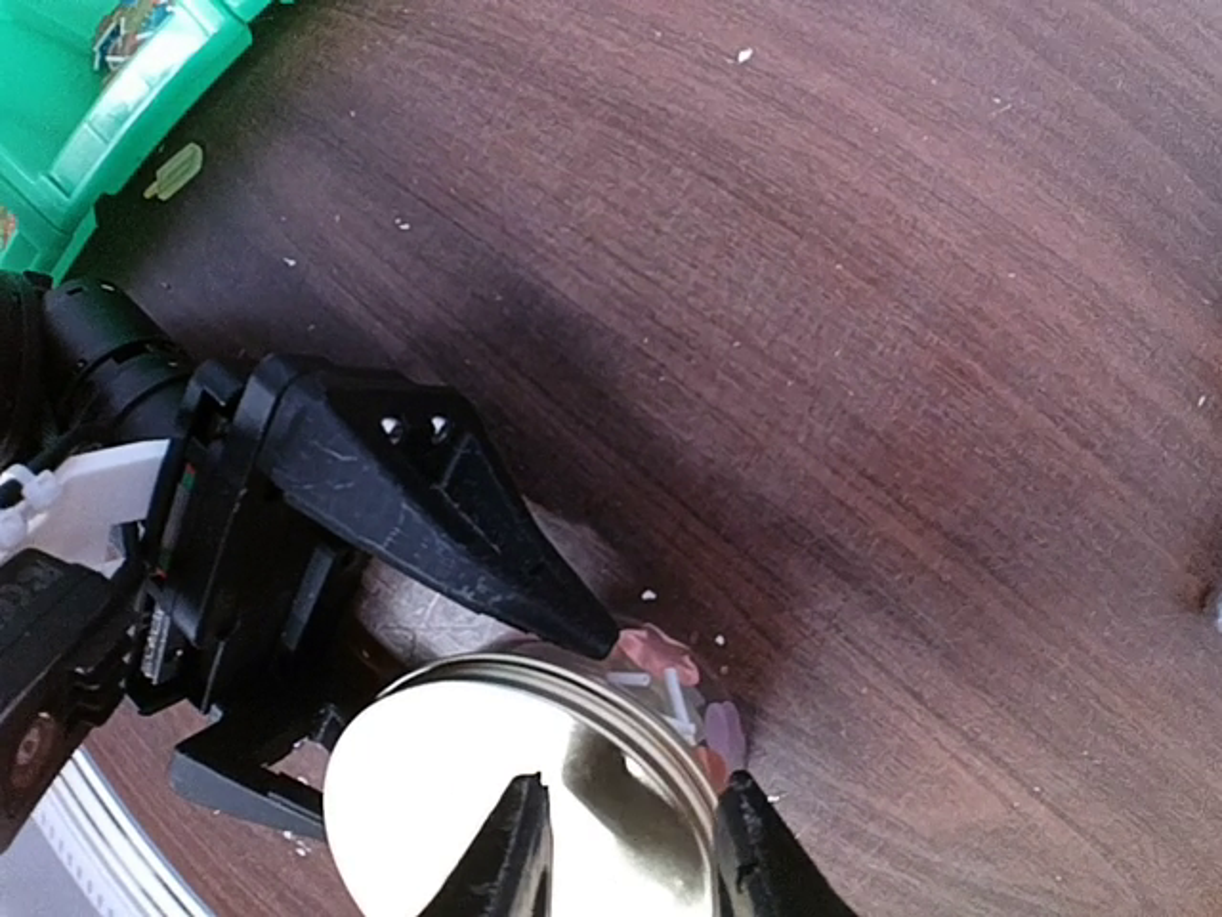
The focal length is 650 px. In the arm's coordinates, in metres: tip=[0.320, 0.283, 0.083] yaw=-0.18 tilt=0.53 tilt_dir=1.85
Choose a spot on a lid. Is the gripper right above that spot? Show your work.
Lid: pixel (422, 765)
Where the gripper would land: (638, 788)
Gap right in the image ≈ -0.040 m
Gap up in the image ≈ -0.001 m
Image right, in the arm's axes = (cos(yaw), sin(yaw)) = (cos(-0.18), sin(-0.18)) = (0.984, -0.179)
Image up, in the arm's axes = (-sin(yaw), cos(yaw)) = (0.179, 0.984)
Move = gap right * image right + gap up * image up = -0.040 * (0.984, -0.179) + (-0.001) * (0.179, 0.984) = (-0.040, 0.006) m
Target = tip + move = (0.320, 0.283) + (-0.040, 0.006) = (0.280, 0.289) m
Distance to move = sqrt((-0.040)^2 + 0.006^2) = 0.040 m
Lined up (within 0.02 m)? 0.040 >= 0.02, so no
